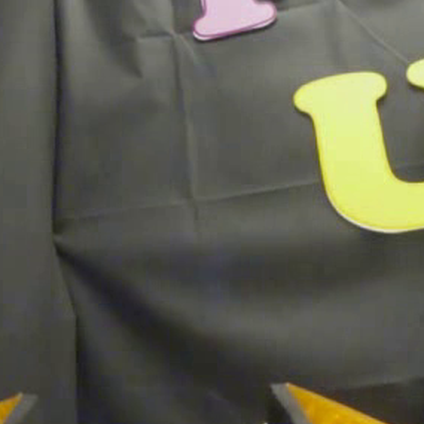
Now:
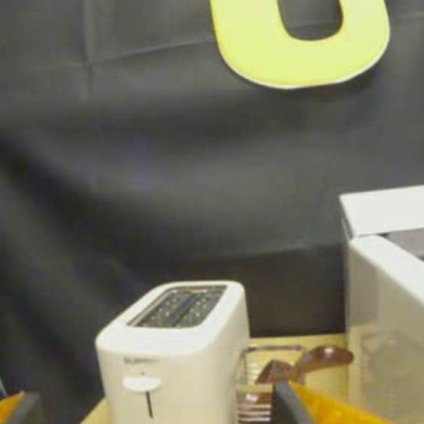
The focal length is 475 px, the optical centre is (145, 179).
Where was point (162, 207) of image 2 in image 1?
[267, 346]
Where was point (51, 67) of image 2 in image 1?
[155, 201]
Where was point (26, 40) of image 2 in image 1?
[128, 170]
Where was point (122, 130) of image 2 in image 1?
[229, 270]
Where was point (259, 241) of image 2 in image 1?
[360, 375]
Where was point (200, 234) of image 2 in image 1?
[302, 370]
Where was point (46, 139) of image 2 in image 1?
[151, 274]
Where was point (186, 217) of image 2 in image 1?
[290, 356]
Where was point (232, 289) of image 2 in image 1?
out of view
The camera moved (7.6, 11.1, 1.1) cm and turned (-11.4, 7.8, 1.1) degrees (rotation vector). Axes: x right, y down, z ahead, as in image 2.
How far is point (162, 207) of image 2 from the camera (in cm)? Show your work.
Same point in image 1: (267, 346)
Lens distortion: too large to triangulate
Depth ≈ 81.2 cm
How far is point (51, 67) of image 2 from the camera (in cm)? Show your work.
Same point in image 1: (155, 201)
Lens distortion: too large to triangulate
Depth ≈ 86.2 cm
